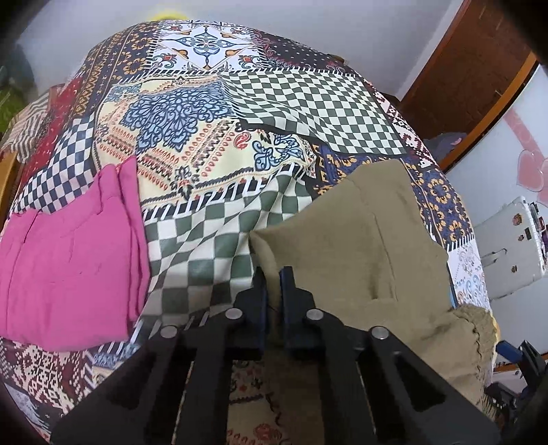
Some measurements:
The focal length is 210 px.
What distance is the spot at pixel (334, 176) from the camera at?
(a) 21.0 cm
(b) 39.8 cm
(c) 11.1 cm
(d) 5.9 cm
a
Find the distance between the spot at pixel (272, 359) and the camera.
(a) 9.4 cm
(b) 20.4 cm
a
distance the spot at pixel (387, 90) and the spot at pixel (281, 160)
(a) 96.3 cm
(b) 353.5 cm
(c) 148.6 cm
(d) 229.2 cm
d
